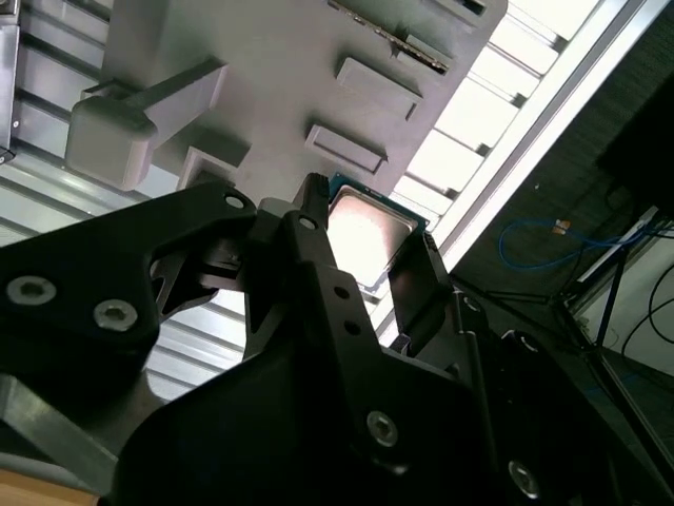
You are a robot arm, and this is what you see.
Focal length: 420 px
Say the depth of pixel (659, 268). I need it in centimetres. roughly 117.1 cm
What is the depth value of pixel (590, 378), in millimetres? roughly 1582 mm
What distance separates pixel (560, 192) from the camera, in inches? roughly 48.1 in
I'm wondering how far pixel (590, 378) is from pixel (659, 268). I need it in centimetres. roughly 60.6 cm
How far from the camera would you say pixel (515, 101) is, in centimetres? roughly 28.5 cm
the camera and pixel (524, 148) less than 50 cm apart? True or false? true
